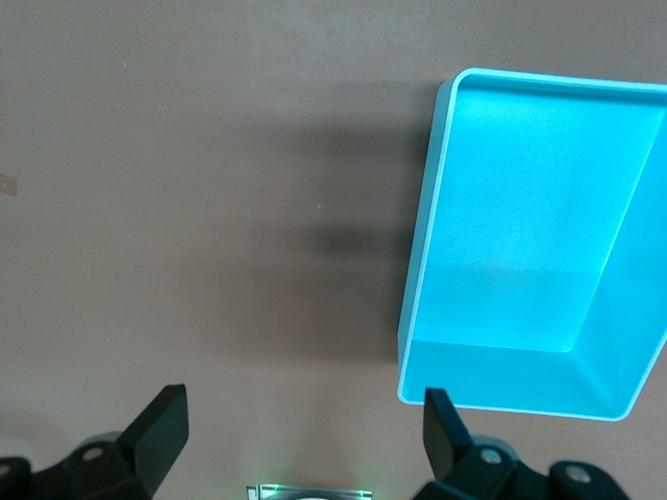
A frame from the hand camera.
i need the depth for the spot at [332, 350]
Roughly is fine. Its depth is about 52 cm.
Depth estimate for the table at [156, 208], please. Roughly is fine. Close to 45 cm.
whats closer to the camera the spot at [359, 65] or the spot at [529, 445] The spot at [359, 65] is closer.
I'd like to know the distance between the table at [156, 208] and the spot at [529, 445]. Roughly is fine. Estimated: 59 cm.
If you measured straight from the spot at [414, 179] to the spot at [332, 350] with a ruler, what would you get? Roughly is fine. Roughly 24 cm.
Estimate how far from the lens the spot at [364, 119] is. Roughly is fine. Looks like 40 cm.
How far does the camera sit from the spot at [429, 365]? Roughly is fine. 47 cm from the camera.
